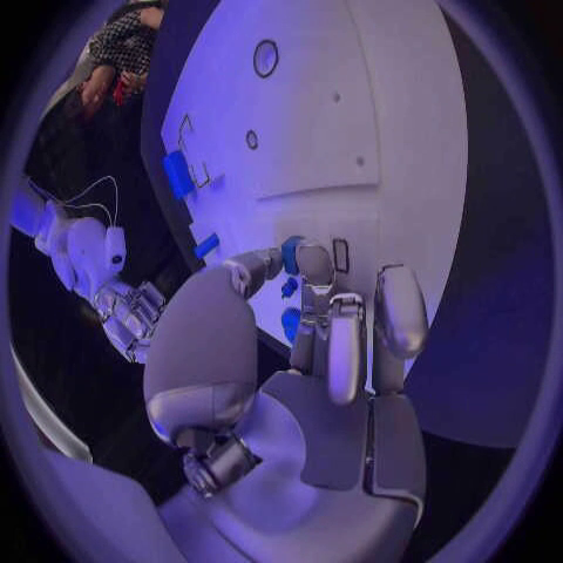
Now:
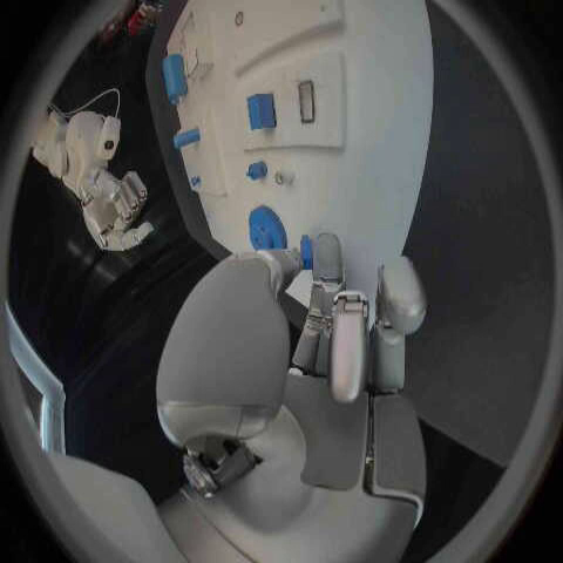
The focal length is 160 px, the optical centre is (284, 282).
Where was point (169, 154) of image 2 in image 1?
[177, 235]
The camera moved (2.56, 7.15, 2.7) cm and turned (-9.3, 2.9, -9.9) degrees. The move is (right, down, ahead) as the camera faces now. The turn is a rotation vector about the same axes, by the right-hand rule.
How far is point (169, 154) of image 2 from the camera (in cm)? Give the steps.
Same point in image 1: (177, 235)
Lens distortion: too large to triangulate
Depth by eye: about 33.7 cm
